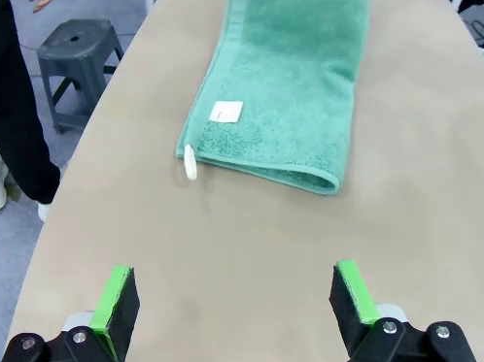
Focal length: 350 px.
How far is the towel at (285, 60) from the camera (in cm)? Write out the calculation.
Real size ≈ 17.6 cm
Opposite edges: (215, 50), (358, 71)
Size in pixels = √((358 − 215)² + (71 − 50)²) = 145 px
Depth = focal length × real size ÷ size in pixels = 350 × 17.6 ÷ 145 = 42.5 cm
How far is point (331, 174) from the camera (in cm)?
32.3
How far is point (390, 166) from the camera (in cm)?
36.1
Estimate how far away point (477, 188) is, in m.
0.353
